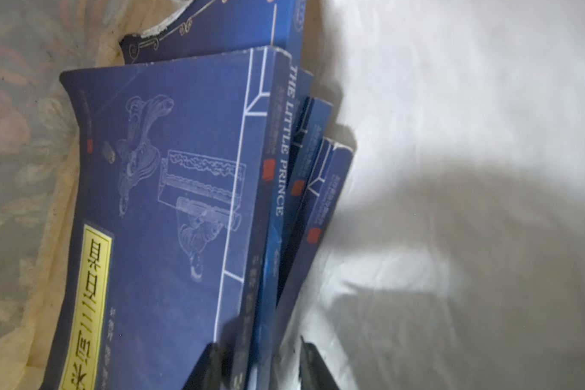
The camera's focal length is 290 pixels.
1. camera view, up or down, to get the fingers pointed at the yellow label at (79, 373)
down
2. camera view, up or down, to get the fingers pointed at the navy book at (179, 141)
up
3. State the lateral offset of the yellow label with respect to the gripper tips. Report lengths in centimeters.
9.5 left
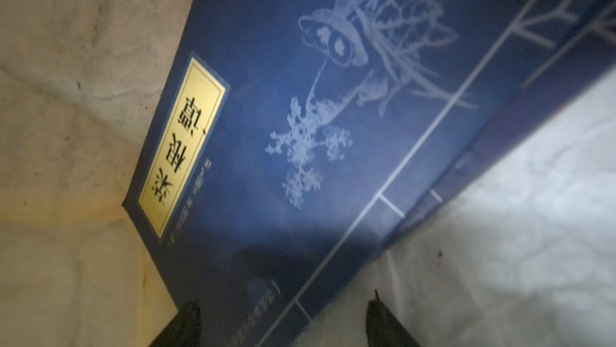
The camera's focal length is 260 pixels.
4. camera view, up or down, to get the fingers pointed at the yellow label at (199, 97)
up
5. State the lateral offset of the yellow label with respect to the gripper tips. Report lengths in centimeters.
4.4 left
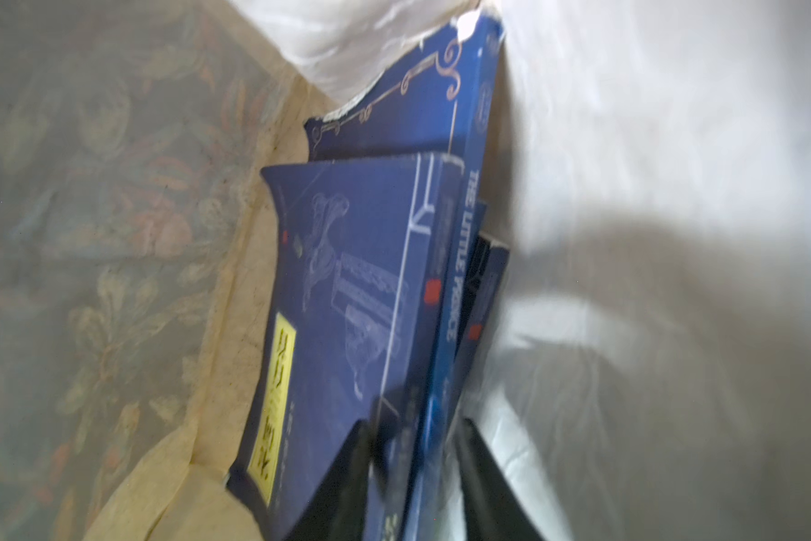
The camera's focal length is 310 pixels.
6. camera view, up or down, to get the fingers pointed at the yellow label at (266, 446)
down
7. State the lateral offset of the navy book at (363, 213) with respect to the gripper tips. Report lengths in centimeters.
2.0 left
